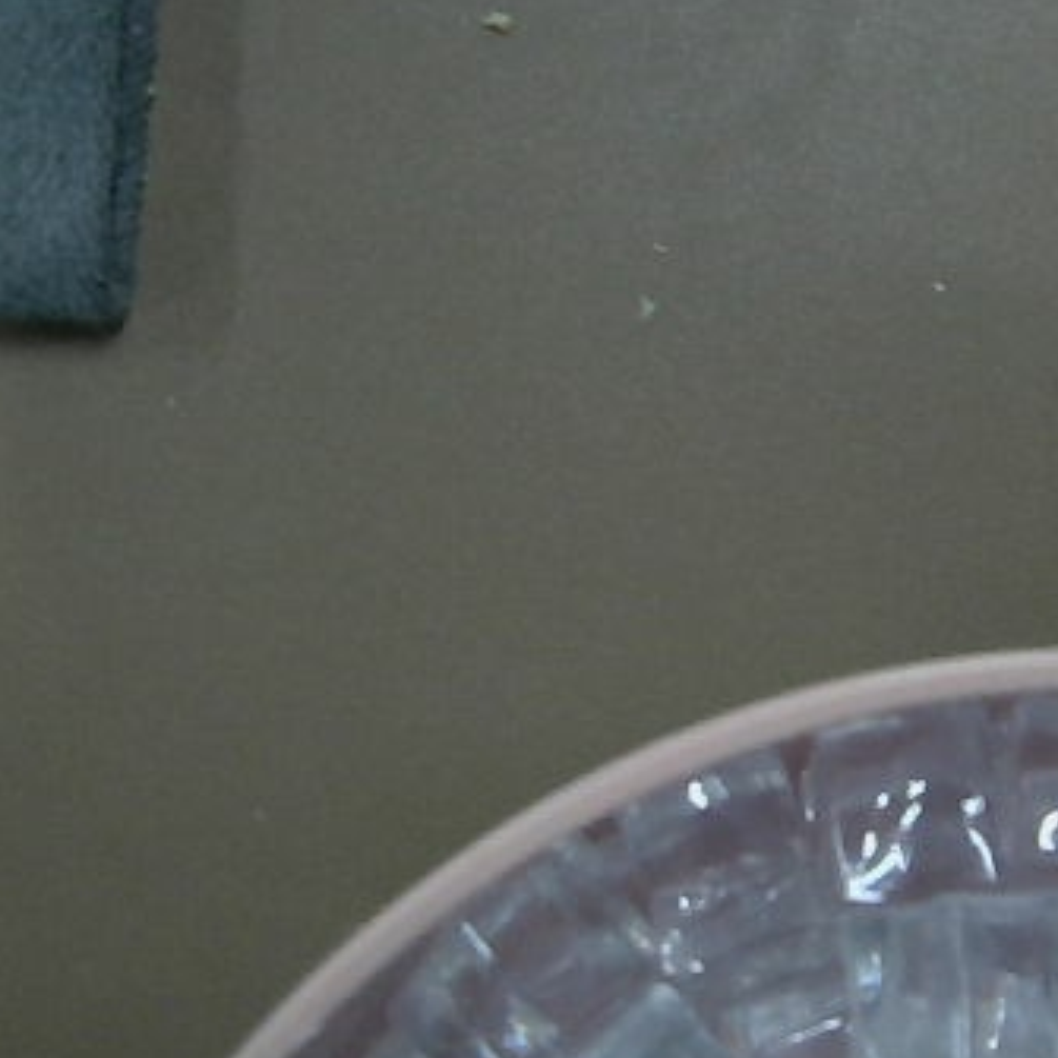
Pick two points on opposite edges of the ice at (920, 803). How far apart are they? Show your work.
True size ~ 2.0 cm
Edge pixels: (811, 816), (990, 796)
Size in pixels = sqrt((990 - 811)**2 + (816 - 796)**2) = 180 px
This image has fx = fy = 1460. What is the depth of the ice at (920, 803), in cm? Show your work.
Distance = focal length * true size / size in pixels = 1460 * 2.0 / 180 = 16.2 cm
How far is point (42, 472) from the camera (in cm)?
22.1
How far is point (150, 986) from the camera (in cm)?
22.0
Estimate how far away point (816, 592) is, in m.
0.229
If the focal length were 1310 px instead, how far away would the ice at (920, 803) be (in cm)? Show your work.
Distance = focal length * true size / size in pixels = 1310 * 2.0 / 180 = 14.6 cm
